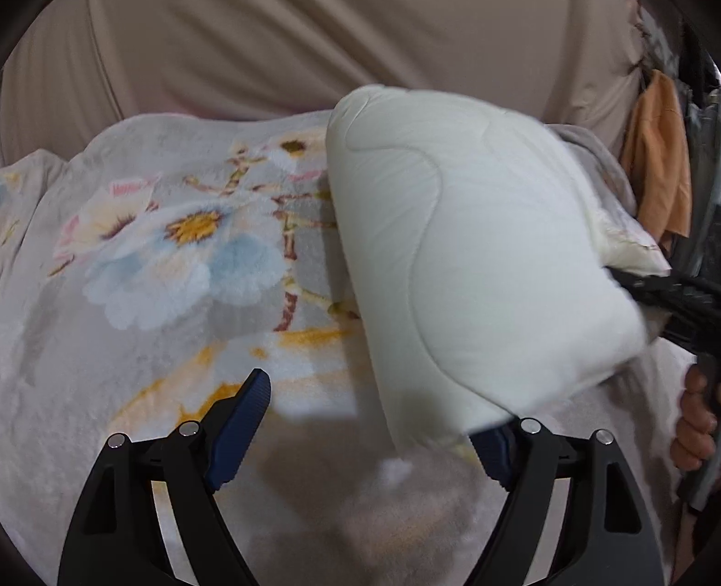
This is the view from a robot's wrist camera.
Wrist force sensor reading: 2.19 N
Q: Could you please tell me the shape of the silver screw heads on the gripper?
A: Round
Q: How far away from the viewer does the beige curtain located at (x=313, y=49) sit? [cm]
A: ~35.1cm
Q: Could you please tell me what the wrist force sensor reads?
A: 2.19 N
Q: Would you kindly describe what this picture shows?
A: A folded white quilted item is being held above a grey bed covering with a flower pattern, with black gripper fingers in the foreground and a person's hand at the right edge.
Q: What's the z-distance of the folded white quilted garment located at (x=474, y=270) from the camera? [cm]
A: ~9.0cm
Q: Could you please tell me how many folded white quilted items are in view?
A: There is one folded white quilted item.
